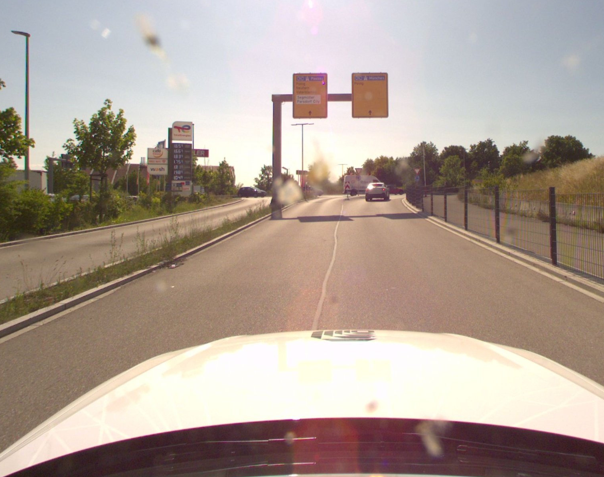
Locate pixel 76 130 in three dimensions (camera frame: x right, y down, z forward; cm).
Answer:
(-1013, -488, 1807)

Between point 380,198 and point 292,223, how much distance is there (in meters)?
17.5

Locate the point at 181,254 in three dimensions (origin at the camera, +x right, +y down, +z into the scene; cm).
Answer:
(-276, 32, 950)

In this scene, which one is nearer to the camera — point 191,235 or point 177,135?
point 191,235

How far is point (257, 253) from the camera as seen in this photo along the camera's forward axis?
31.0 ft

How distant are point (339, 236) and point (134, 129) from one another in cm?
1381

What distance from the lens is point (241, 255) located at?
9222mm

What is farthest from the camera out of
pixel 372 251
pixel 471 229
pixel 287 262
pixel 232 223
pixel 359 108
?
pixel 359 108

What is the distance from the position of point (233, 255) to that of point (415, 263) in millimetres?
4284

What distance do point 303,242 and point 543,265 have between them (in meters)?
5.90

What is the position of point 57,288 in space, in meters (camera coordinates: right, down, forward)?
(-3.62, 0.69, 6.35)

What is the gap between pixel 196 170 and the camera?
34.2 metres

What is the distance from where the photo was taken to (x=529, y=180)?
29.6 metres

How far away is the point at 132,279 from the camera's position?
7256mm

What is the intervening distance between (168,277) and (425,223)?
984 cm

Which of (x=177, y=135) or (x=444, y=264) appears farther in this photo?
(x=177, y=135)

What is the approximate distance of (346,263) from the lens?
7728 mm

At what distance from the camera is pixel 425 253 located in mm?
8299

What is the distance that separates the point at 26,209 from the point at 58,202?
3879mm

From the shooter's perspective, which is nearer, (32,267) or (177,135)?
(32,267)

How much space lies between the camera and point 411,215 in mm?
17327

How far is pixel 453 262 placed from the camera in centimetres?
727

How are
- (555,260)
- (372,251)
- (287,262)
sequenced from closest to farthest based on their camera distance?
(555,260) < (287,262) < (372,251)
